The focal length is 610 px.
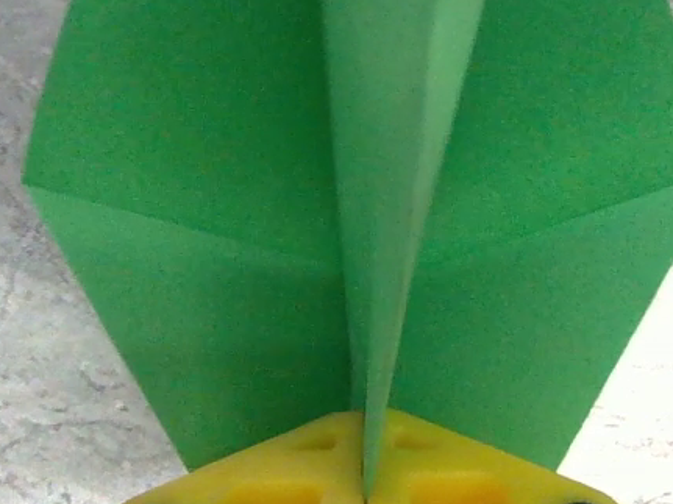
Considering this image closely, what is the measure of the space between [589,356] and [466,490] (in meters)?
0.038

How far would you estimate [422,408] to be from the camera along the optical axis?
0.097 m

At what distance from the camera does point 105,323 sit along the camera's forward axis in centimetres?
9.3

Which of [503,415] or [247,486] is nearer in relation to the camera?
[247,486]

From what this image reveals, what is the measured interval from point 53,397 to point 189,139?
52 mm

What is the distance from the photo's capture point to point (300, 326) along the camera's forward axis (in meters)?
0.091

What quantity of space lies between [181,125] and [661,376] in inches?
3.79

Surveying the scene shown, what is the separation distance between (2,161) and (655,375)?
0.118m

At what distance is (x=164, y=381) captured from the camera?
96 millimetres

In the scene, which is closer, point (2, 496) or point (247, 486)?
point (247, 486)

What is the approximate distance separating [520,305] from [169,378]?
5.5 centimetres

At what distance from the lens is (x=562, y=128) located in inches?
3.37

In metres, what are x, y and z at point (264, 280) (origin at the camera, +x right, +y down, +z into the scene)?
(-0.010, 0.004, 0.087)

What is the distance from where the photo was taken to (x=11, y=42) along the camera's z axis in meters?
0.089

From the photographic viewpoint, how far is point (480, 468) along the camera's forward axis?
0.238ft

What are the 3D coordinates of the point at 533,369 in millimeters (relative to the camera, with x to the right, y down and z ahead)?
(31, 18, 97)

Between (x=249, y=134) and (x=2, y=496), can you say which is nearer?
(x=249, y=134)

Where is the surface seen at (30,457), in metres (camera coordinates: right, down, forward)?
(-0.052, 0.035, 0.107)

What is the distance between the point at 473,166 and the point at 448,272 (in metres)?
0.016

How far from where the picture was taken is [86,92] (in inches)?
3.28

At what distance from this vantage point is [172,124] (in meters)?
0.083
